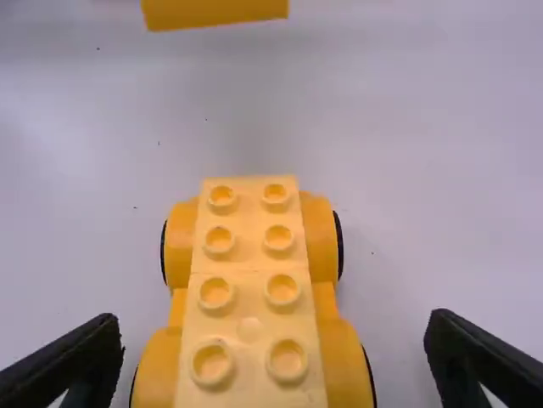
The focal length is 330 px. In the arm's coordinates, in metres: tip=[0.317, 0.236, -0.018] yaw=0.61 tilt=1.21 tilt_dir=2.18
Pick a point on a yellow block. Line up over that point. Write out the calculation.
Yellow block: at (251, 344)
Going straight down, the gripper lands at: (274, 330)
Offset right in the image: about -0.005 m
Offset up in the image: about -0.011 m
Image right, in the arm's axes = (cos(yaw), sin(yaw)) = (cos(0.61), sin(0.61)) = (0.820, 0.573)
Image up, in the arm's axes = (-sin(yaw), cos(yaw)) = (-0.573, 0.820)
Move = offset right * image right + offset up * image up = -0.005 * (0.820, 0.573) + (-0.011) * (-0.573, 0.820) = (0.002, -0.012) m
Goal = tip + move = (0.317, 0.236) + (0.002, -0.012) = (0.319, 0.224) m
Distance to move = sqrt(0.002^2 + (-0.012)^2) = 0.012 m
Already lined up (within 0.02 m)? 0.012 < 0.02, so yes
